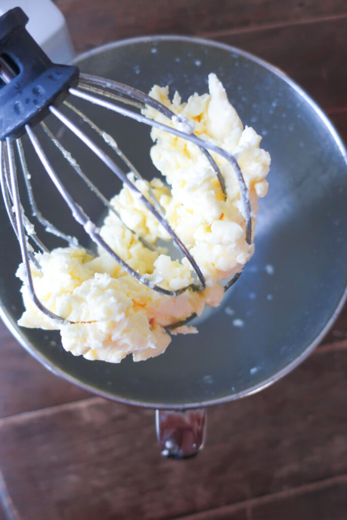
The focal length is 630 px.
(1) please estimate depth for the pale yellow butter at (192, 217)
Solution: 340 millimeters
